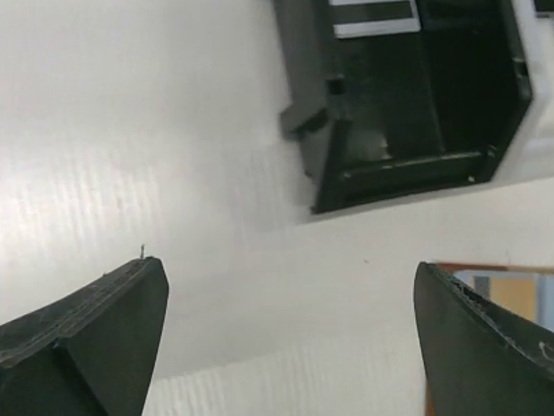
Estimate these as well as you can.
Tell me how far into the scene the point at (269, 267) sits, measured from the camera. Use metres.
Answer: about 0.314m
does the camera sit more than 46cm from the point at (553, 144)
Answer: no
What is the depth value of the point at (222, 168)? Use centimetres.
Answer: about 31.2cm
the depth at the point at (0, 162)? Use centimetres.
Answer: about 28.0cm
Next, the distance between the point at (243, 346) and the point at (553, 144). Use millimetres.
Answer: about 225mm
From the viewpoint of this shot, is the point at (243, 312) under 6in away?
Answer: no
